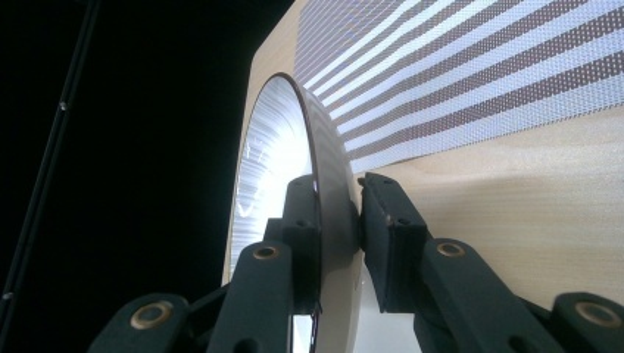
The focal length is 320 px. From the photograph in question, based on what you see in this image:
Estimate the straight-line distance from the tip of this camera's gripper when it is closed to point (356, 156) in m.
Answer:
0.207

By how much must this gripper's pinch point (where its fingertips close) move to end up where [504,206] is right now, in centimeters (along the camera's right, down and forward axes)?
(10.4, 1.1, 7.3)

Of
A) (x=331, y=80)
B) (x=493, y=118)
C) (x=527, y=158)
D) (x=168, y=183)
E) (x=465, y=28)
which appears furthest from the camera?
(x=168, y=183)

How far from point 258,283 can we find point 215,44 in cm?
148.9

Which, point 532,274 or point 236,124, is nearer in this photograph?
point 532,274

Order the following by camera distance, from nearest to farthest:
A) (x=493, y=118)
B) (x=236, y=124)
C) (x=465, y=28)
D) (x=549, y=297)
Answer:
(x=549, y=297), (x=493, y=118), (x=465, y=28), (x=236, y=124)

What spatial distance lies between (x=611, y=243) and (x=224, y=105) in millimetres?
1377

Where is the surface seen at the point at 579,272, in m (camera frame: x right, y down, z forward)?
(0.127, 0.046, 0.150)

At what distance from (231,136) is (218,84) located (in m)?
0.227

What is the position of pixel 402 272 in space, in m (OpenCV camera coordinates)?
(0.022, 0.023, 0.077)

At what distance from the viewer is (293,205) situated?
0.291 feet

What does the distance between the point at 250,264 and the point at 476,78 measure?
0.694 feet

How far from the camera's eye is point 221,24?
4.519 ft

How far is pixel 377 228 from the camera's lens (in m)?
0.085

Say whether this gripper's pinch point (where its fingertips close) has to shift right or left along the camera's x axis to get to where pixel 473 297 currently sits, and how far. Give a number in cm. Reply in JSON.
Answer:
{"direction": "right", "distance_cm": 2.0}

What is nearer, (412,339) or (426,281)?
(426,281)

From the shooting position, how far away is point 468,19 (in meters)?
0.229

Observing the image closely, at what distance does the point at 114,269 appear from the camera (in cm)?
110.0

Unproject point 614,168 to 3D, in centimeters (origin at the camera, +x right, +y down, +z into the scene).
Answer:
(13.9, -0.4, 14.6)

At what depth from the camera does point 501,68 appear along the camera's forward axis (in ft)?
0.661

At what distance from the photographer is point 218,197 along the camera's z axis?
131.1cm

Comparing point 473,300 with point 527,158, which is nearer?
point 473,300

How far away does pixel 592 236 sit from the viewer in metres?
0.149

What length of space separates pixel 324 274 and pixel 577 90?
0.172m

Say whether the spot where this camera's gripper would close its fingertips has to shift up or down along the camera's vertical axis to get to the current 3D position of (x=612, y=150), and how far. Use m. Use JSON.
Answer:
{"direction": "up", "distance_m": 0.018}

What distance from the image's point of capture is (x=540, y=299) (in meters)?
0.161

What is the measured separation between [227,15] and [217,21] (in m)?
0.052
